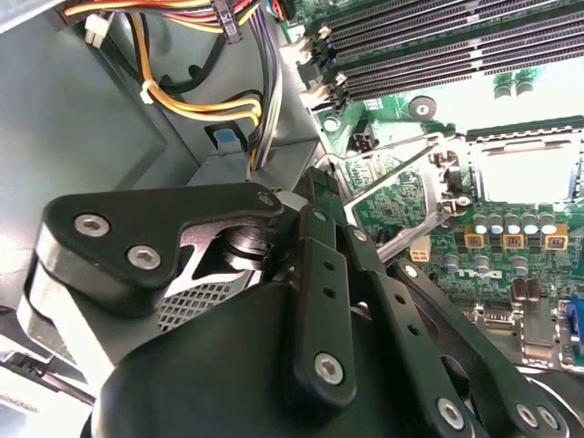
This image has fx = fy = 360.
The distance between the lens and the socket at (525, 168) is 15 cm.
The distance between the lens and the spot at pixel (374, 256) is 12 cm.
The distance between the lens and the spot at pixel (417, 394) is 7 cm.
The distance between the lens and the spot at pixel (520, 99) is 14 cm.
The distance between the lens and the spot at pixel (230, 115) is 14 cm.
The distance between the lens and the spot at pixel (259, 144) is 19 cm.
